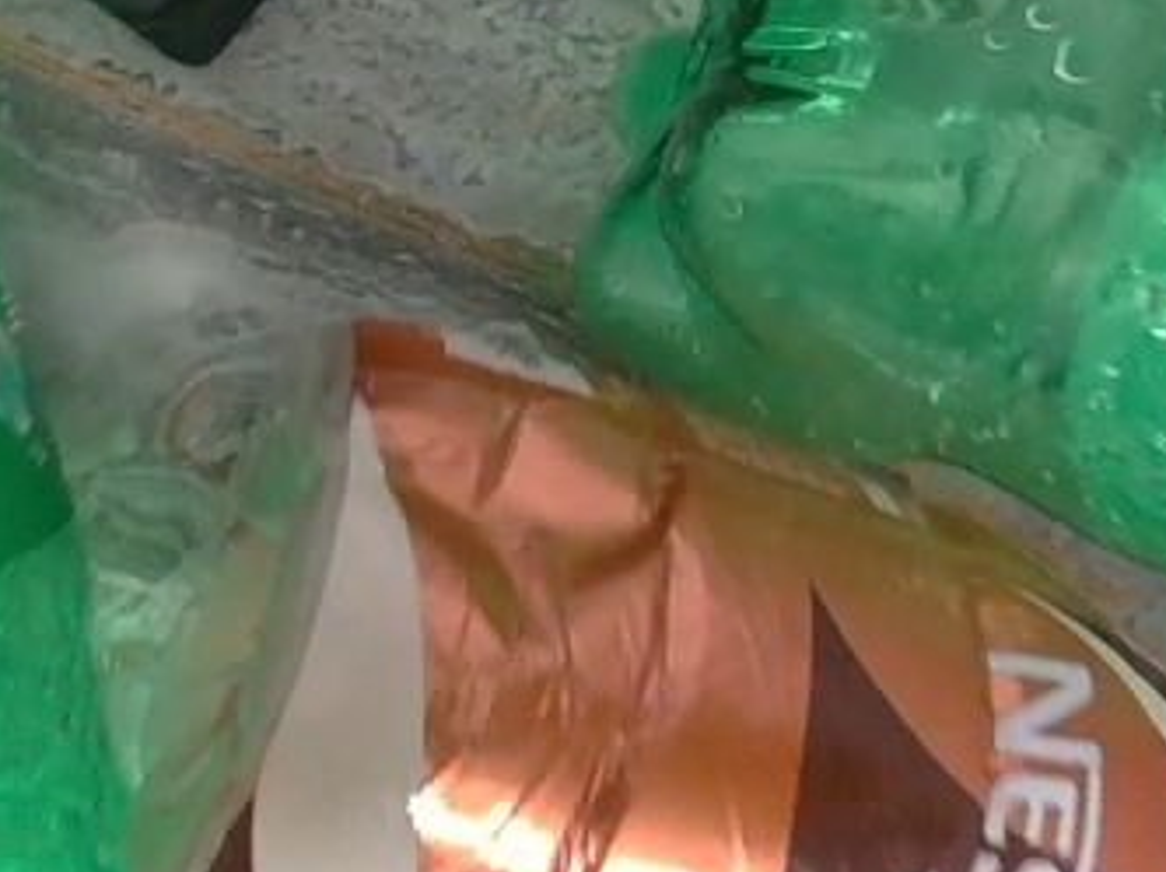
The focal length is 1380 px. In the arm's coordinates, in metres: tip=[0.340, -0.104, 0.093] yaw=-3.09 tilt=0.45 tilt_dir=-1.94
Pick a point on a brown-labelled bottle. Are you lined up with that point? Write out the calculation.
Brown-labelled bottle: pixel (761, 786)
Going straight down, the gripper lands at: (558, 767)
Gap right in the image ≈ 0.017 m
Gap up in the image ≈ -0.004 m
Image right, in the arm's axes = (cos(yaw), sin(yaw)) = (cos(-3.09), sin(-3.09)) = (-0.999, -0.052)
Image up, in the arm's axes = (-sin(yaw), cos(yaw)) = (0.052, -0.999)
Move = gap right × image right + gap up × image up = 0.017 × (-0.999, -0.052) + (-0.004) × (0.052, -0.999) = (-0.017, 0.003) m
New position = tip + move = (0.340, -0.104) + (-0.017, 0.003) = (0.323, -0.101) m
Length of the move = √((-0.017)² + 0.003²) = 0.017 m
Lined up (within 0.02 m)? 0.017 < 0.02, so yes
